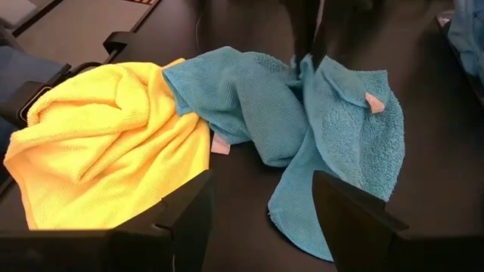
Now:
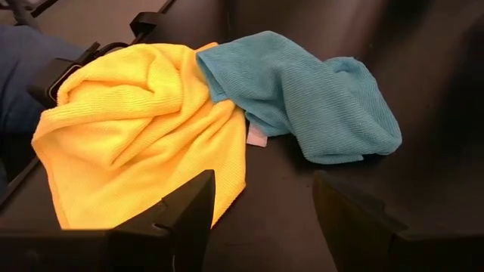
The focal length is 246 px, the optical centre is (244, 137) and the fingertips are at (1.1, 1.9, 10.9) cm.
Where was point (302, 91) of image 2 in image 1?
[255, 101]
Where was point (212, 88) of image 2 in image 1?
[178, 102]
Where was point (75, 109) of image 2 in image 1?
[44, 129]
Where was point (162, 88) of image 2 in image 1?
[130, 104]
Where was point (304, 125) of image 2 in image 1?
[260, 132]
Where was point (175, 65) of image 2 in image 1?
[143, 82]
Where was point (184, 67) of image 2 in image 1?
[151, 84]
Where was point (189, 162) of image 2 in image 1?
[155, 173]
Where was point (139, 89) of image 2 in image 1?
[107, 107]
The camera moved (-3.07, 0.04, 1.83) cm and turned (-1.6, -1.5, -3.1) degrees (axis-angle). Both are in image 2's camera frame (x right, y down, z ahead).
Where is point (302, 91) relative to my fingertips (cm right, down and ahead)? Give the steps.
Same point in image 1: (255, 101)
Lens distortion: small
Without the rotation = (255, 101) rotated by (1.6, 1.5, 3.1) degrees = (264, 95)
Shift in x = 264 - 302 = -38 px
Pixels from centre = 264 - 244 = 20 px
Depth = (focal length * move right - pixels from centre * move ahead) / shift = (246 * (-3.07) - 20 * 1.83) / (-38) = (-755.22 - 36.6) / (-38) = -791.82 / (-38) = 20.8 cm
Right of the camera = (x - centre x) * depth / focal length = (302 - 244) * 20.8 / 246 = 4.9 cm
Down from the camera = (y - centre y) * depth / focal length = (91 - 137) * 20.8 / 246 = -3.9 cm
From the fingertips = (right, down, depth) - fingertips = (4.9, -3.9, 20.8) - (1.1, 1.9, 10.9) = (3.8, -5.8, 9.9) cm
Between the fingers? no
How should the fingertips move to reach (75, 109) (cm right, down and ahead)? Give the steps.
Same point in image 1: (44, 129)
Lens distortion: small
Without the rotation = (44, 129) rotated by (1.6, 1.5, 3.1) degrees = (55, 112)
Shift in x = 55 - 75 = -20 px
Pixels from centre = 55 - 244 = -189 px
Depth = (focal length * move right - pixels from centre * move ahead) / shift = (246 * (-3.07) - (-189) * 1.83) / (-20) = (-755.22 - (-345.87)) / (-20) = -409.35 / (-20) = 20.5 cm
Right of the camera ≈ -14.3 cm
Down from the camera ≈ -2.3 cm
From the fingertips = (right, down, depth) - fingertips = (-14.3, -2.3, 20.5) - (1.1, 1.9, 10.9) = (-15.4, -4.2, 9.6) cm
Between the fingers? no
